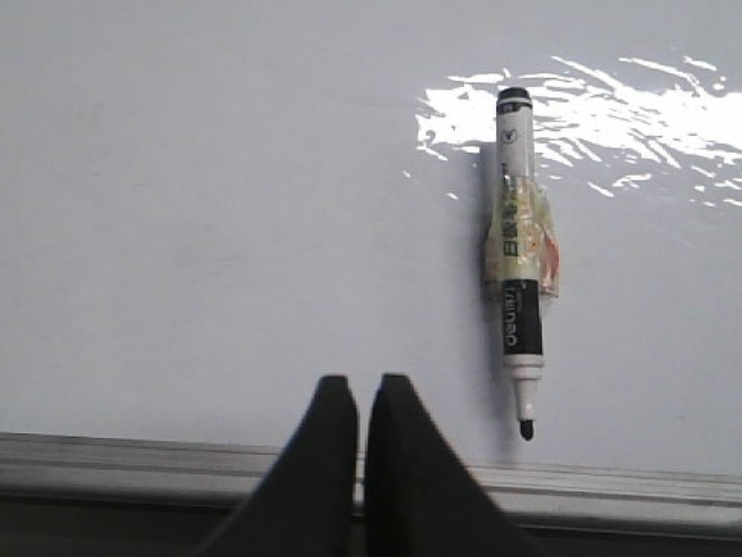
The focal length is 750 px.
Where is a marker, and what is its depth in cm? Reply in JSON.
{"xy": [519, 238], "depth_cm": 28.8}
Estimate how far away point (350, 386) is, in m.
0.106
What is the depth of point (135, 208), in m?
0.317
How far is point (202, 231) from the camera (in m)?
0.314
